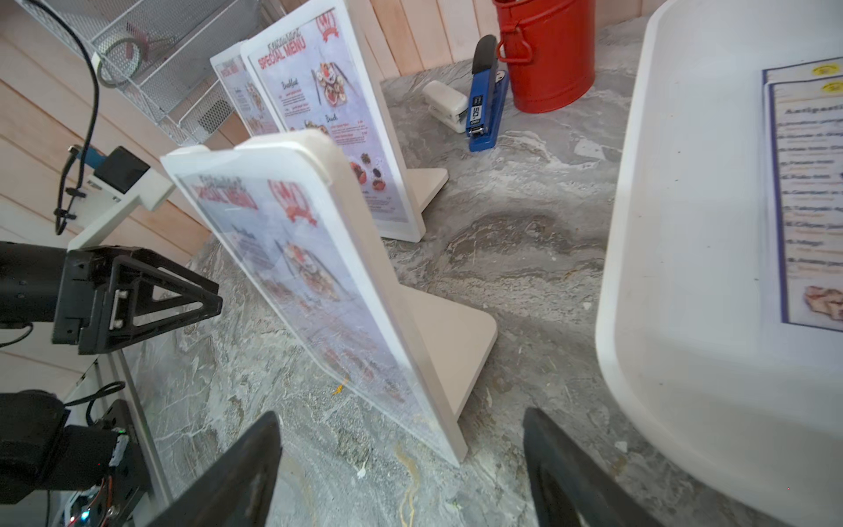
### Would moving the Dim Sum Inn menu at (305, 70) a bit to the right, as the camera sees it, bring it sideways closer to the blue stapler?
yes

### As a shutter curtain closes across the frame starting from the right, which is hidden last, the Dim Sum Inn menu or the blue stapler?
the Dim Sum Inn menu

